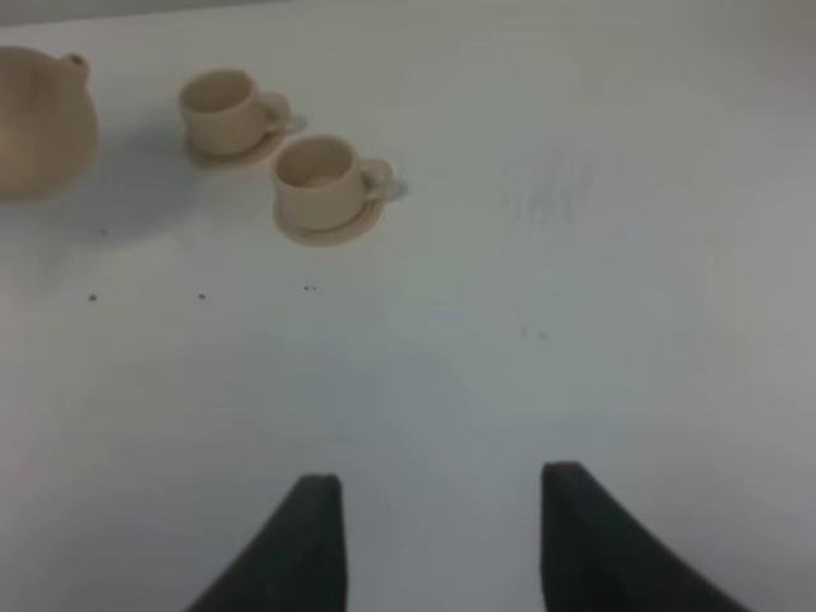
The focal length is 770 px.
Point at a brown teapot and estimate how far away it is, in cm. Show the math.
Pixel: (46, 107)
Edges: (48, 56), (48, 190)
Apparent span = 190 - 56 = 134 px
Physical span ≈ 7.3 cm
Distance from the camera = focal length * physical span / apparent span = 770 * 7.3 / 134 = 41.9 cm
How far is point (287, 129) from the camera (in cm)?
59.6
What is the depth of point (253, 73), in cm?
65.0
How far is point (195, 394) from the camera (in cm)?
43.6
